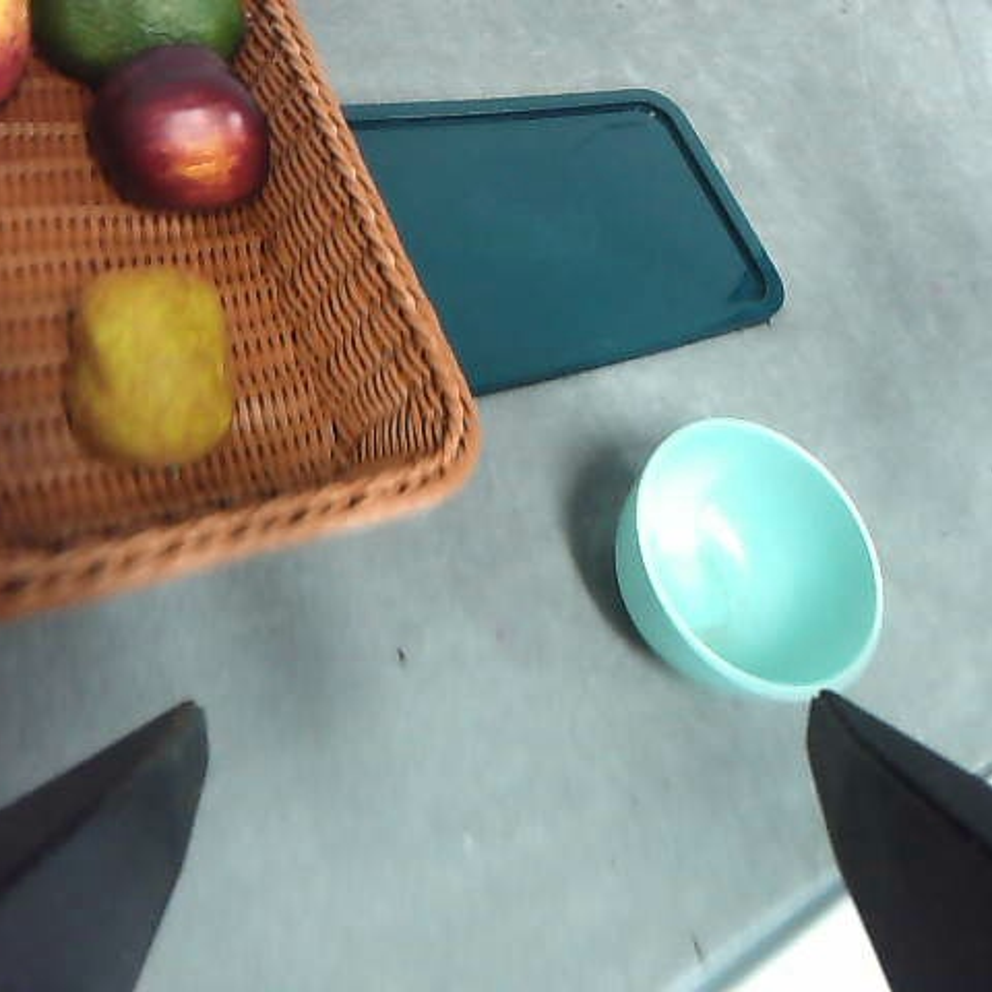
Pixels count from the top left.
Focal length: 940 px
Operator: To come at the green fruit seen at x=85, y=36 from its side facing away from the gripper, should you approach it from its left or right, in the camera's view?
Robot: left
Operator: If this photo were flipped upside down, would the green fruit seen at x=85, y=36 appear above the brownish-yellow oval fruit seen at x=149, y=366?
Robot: no
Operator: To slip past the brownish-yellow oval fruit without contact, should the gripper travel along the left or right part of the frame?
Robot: right
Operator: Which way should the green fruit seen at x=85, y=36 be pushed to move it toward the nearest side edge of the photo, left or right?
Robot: left
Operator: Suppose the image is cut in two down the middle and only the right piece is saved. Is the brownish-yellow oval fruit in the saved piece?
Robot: no
